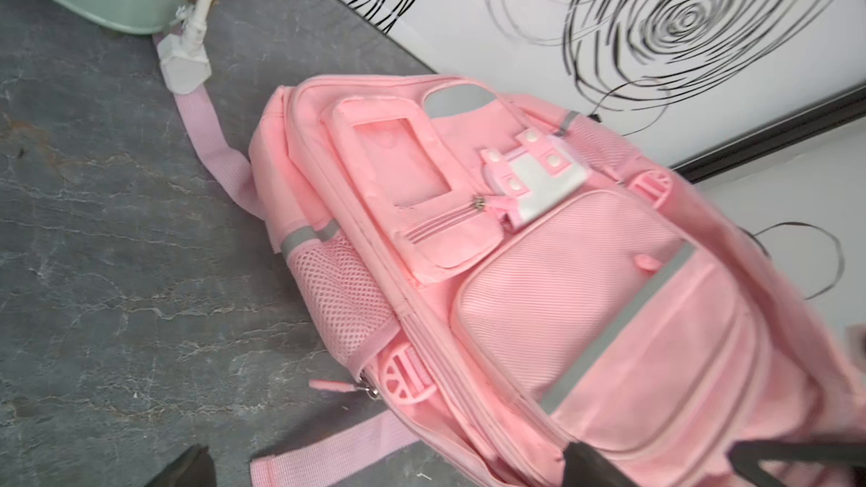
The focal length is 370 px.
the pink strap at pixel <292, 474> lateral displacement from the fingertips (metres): left 0.061
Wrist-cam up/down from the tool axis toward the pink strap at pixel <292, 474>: down
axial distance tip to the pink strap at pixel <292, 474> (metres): 0.090
